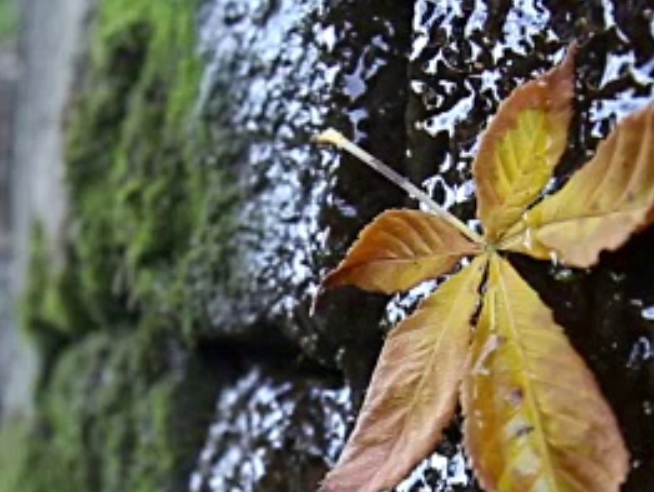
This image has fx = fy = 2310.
Question: From this vantage point, how far off is the leaf stem? Measure in centimetres.
Answer: 66 cm

Question: Please tell me the depth of the dry leaf located at <515, 330> as seen from the camera. Measure in centimetres.
Answer: 62 cm

Question: How long is the leaf stem in reality? Measure in centimetres.
Answer: 6 cm

